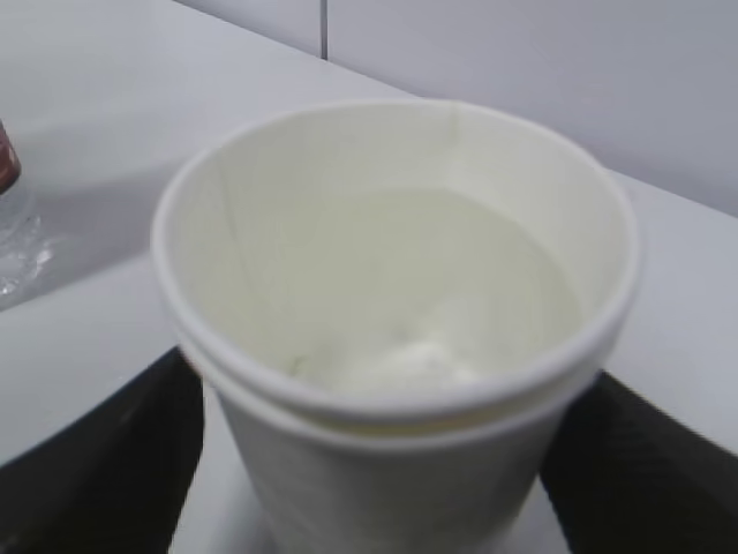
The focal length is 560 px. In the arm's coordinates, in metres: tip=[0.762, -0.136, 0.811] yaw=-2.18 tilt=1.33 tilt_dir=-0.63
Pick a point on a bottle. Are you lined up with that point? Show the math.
Bottle: pixel (24, 253)
Where the gripper would land if lowered vertically: (355, 474)
Gap right in the picture ≈ -0.120 m
Gap up in the picture ≈ 0.088 m
Picture right, in the arm's axes = (cos(yaw), sin(yaw)) = (cos(-2.18), sin(-2.18)) = (-0.572, -0.820)
Picture up, in the arm's axes = (-sin(yaw), cos(yaw)) = (0.820, -0.572)
Move = gap right × picture right + gap up × picture up = -0.120 × (-0.572, -0.820) + 0.088 × (0.820, -0.572) = (0.141, 0.048) m
Goal = tip + move = (0.762, -0.136) + (0.141, 0.048) = (0.903, -0.088) m
Length of the move = √(0.141² + 0.048²) = 0.149 m
Lined up (within 0.02 m)? 0.149 ≥ 0.02, so no
